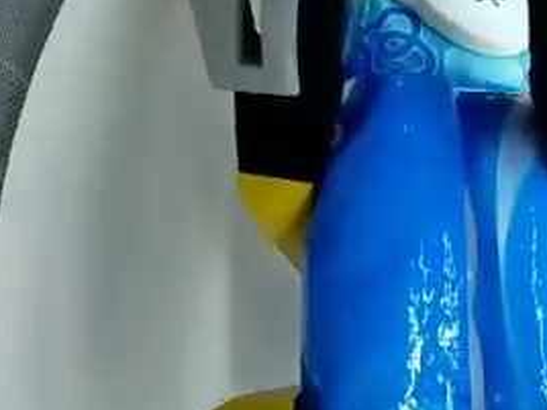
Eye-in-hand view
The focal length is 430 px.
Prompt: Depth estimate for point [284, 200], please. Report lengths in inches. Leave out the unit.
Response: 4.4

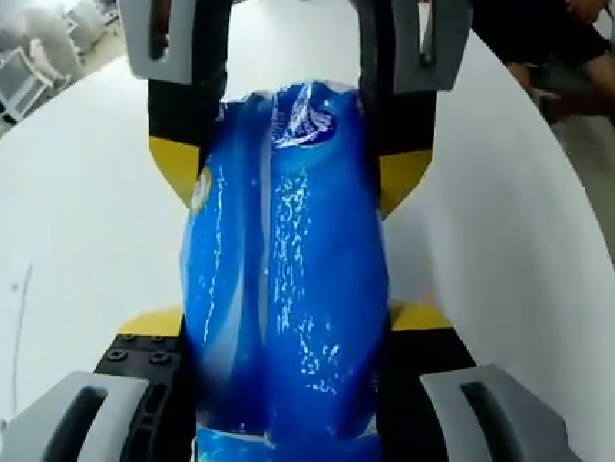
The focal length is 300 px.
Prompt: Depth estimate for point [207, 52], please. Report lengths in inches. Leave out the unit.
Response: 3.0

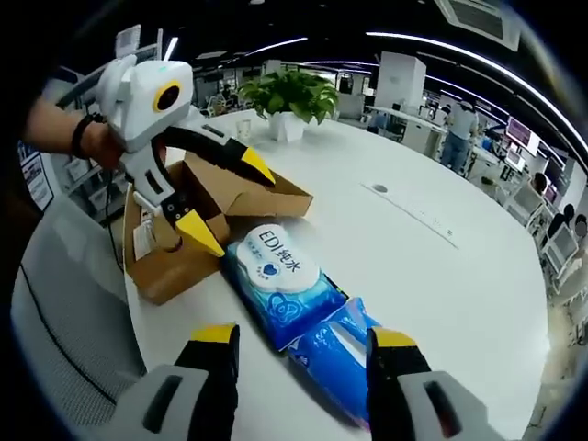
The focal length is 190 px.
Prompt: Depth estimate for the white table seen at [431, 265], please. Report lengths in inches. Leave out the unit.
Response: 11.5

